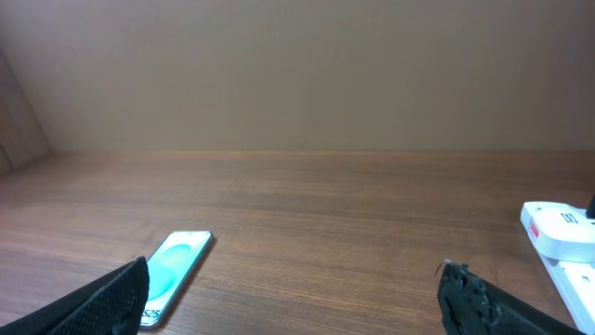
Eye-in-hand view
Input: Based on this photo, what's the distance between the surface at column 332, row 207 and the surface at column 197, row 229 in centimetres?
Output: 20.6 cm
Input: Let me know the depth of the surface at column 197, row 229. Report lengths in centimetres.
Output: 45.4 cm
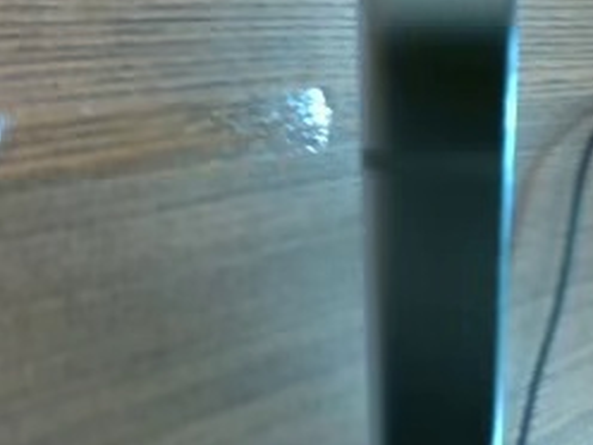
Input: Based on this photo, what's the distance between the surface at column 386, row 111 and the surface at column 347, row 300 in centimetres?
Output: 20.4 cm
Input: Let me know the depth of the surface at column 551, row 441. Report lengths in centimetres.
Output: 34.2 cm
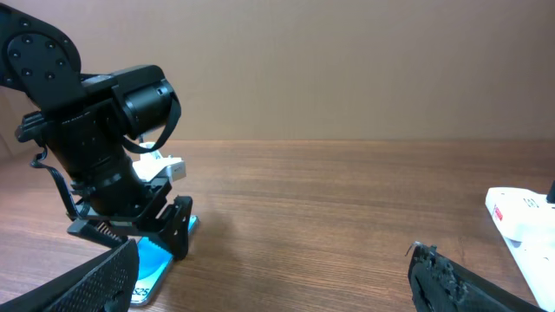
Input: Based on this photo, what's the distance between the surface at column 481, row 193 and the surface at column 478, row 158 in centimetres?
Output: 11.7 cm
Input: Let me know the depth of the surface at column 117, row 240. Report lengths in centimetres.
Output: 32.7 cm
